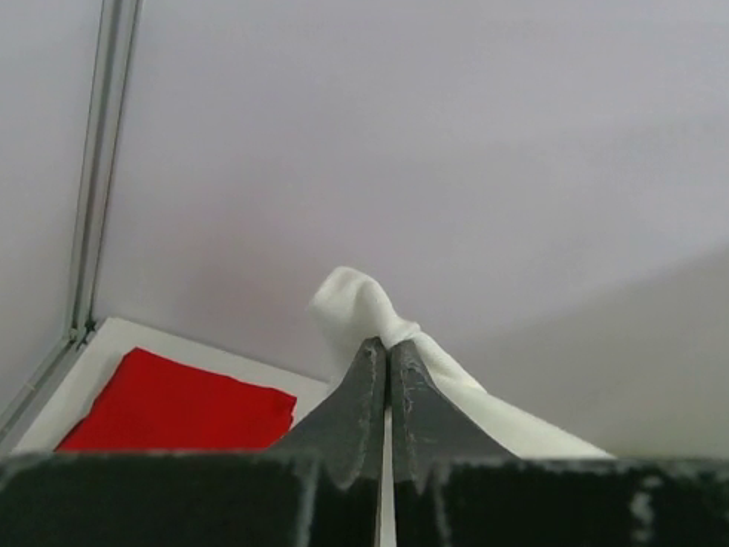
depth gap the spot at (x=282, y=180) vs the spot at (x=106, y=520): 28.7 inches
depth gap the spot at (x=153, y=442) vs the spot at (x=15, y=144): 5.4 inches
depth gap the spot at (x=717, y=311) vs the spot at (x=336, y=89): 5.1 inches
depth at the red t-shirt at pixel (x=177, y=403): 29.8 inches
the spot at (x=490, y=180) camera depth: 29.1 inches
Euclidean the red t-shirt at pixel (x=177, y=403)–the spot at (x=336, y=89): 17.6 inches
